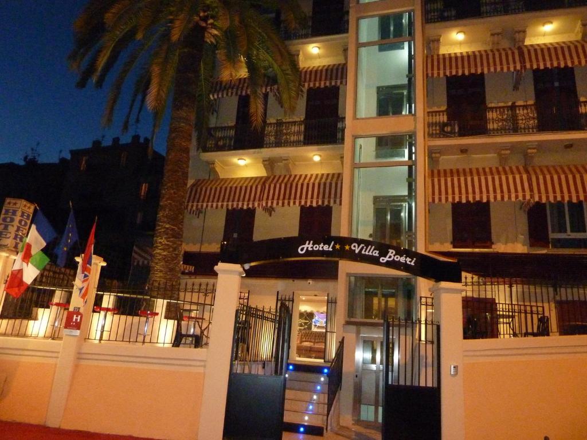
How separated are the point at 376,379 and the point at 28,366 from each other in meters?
8.36

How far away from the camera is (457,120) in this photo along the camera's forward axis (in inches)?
600

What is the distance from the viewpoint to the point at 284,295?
1566cm

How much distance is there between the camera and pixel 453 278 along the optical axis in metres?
7.94

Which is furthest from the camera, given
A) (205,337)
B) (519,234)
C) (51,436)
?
(519,234)

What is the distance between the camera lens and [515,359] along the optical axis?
7938mm

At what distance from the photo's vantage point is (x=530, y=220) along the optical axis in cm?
1445

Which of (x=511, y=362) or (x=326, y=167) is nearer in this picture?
(x=511, y=362)

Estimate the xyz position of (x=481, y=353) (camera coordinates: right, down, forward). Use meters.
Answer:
(3.24, 2.31, 7.88)

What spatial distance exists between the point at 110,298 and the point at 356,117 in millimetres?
9172

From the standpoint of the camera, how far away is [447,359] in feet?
25.3

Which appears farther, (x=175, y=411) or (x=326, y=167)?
(x=326, y=167)

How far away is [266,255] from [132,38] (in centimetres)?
985

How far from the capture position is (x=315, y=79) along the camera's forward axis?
16547 mm

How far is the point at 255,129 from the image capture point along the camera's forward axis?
1731cm

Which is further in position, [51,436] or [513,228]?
[513,228]

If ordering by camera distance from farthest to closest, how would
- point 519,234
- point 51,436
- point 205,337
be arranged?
point 519,234 > point 205,337 > point 51,436

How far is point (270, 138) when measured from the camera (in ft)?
56.3

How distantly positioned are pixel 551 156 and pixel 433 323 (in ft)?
33.0

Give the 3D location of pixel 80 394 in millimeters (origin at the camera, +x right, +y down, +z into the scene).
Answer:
(-3802, 3116, 8156)

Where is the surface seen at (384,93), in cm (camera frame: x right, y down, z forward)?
(305, -423, 1523)

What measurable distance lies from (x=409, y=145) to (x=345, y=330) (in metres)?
6.07

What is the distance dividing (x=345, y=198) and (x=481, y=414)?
24.8ft
